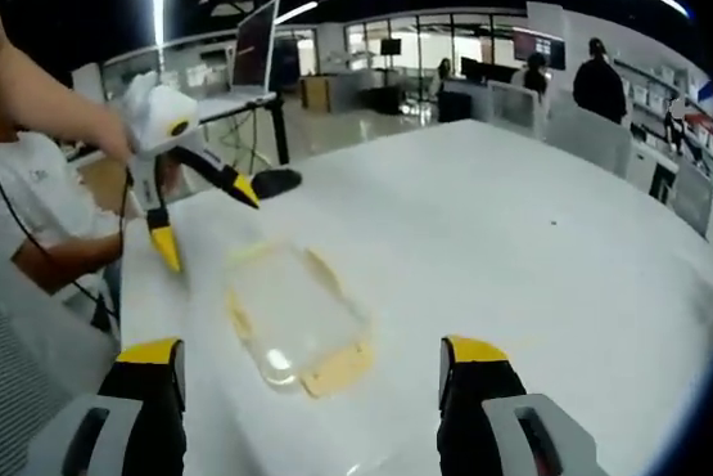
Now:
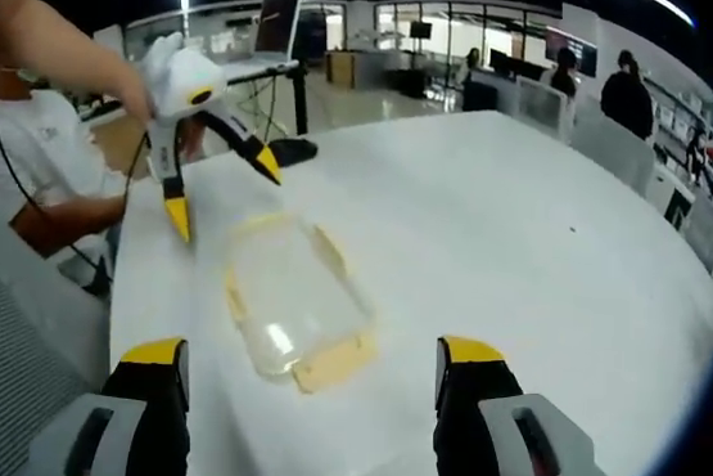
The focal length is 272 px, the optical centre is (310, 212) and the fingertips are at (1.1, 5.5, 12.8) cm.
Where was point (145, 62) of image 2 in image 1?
[125, 98]
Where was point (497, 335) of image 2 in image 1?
[496, 334]
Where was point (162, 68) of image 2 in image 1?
[142, 102]
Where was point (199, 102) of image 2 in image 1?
[177, 134]
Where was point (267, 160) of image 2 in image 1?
[244, 186]
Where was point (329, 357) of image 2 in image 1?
[334, 363]
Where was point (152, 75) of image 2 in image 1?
[133, 109]
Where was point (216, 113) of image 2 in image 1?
[190, 148]
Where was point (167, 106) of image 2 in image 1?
[148, 139]
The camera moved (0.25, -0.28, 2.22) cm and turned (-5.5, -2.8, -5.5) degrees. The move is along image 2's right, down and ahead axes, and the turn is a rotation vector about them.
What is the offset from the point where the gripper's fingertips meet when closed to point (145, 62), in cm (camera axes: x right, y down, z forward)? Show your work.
Same point in image 1: (125, 98)
Lens distortion: too large to triangulate
Depth by eye: about 19.2 cm
Right of the camera: about -15.4 cm
Down from the camera: about -14.1 cm
Offset = (right, down, depth) - fingertips = (-15.4, -14.1, 19.2) - (1.1, 5.5, 12.8) = (-16.5, -19.6, 6.4) cm
Between the fingers? no
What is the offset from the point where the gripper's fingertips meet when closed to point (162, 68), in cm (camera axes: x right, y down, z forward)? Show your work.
Same point in image 1: (142, 102)
Lens distortion: too large to triangulate
Depth by eye: about 19.6 cm
Right of the camera: about -13.5 cm
Down from the camera: about -13.1 cm
Offset = (right, down, depth) - fingertips = (-13.5, -13.1, 19.6) - (1.1, 5.5, 12.8) = (-14.6, -18.6, 6.8) cm
Between the fingers? no
